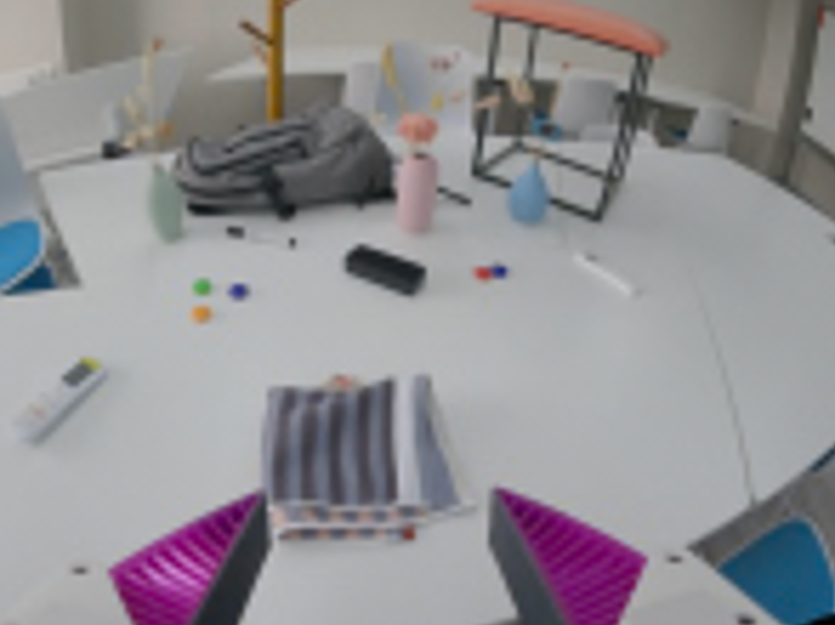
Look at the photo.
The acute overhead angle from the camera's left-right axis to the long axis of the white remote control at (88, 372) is 73 deg.
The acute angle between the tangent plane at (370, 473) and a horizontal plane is 4 deg.
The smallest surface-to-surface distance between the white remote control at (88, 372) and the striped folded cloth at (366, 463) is 24cm.
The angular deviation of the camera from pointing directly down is 52 deg.
